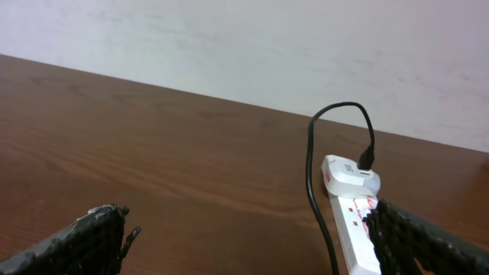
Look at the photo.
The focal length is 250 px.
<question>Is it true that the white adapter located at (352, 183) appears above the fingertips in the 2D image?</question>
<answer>Yes.</answer>
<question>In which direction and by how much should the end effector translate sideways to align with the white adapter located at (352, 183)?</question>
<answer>14.5cm to the right, roughly.</answer>
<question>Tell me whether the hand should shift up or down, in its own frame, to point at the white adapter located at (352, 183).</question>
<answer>The gripper should go down.</answer>
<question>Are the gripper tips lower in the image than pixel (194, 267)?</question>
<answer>No.</answer>
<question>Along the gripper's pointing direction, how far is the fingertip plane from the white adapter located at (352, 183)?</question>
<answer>That'd be 20.1cm.</answer>
